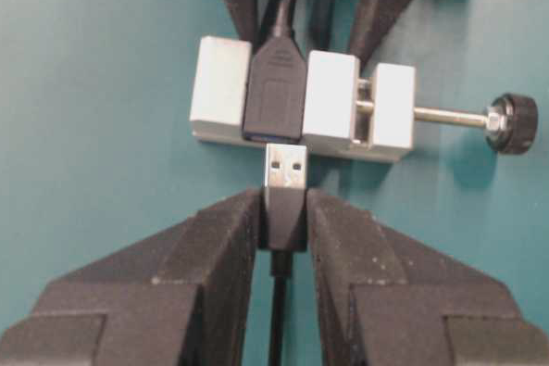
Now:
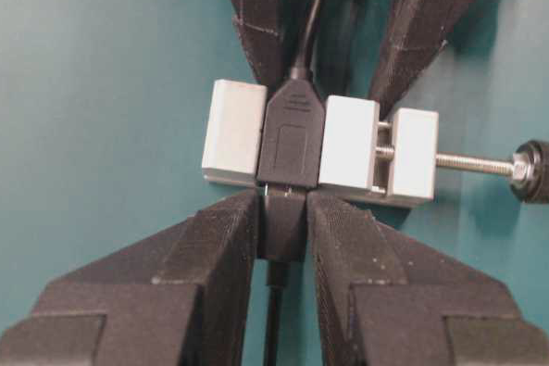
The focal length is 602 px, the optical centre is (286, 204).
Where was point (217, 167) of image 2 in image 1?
[204, 119]
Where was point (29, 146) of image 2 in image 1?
[21, 107]
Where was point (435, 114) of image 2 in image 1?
[412, 68]
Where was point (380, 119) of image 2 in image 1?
[360, 72]
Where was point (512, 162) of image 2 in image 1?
[486, 115]
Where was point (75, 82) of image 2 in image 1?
[65, 45]
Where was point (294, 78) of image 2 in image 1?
[277, 35]
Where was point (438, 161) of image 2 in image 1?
[416, 115]
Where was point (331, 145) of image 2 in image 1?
[314, 98]
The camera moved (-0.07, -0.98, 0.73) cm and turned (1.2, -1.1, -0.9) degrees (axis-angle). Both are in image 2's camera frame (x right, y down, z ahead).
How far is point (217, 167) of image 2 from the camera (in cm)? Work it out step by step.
In image 1: (204, 119)
Lens distortion: small
Without the rotation = (204, 119) rotated by (-1.2, 1.1, 0.9) degrees = (217, 131)
Parallax in y = 131 - 167 = -36 px
Pixels from centre = 131 - 204 = -73 px
Depth = (focal length * move down - pixels from centre * move ahead) / parallax = (602 * (-0.98) - (-73) * 0.73) / (-36) = (-589.96 - (-53.29)) / (-36) = -536.67 / (-36) = 14.9 cm
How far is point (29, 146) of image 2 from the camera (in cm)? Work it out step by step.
In image 1: (21, 107)
Lens distortion: small
Without the rotation = (21, 107) rotated by (-1.2, 1.1, 0.9) degrees = (37, 117)
Parallax in y = 117 - 146 = -29 px
Pixels from centre = 117 - 204 = -87 px
Depth = (focal length * move down - pixels from centre * move ahead) / parallax = (602 * (-0.98) - (-87) * 0.73) / (-29) = (-589.96 - (-63.51)) / (-29) = -526.45 / (-29) = 18.2 cm
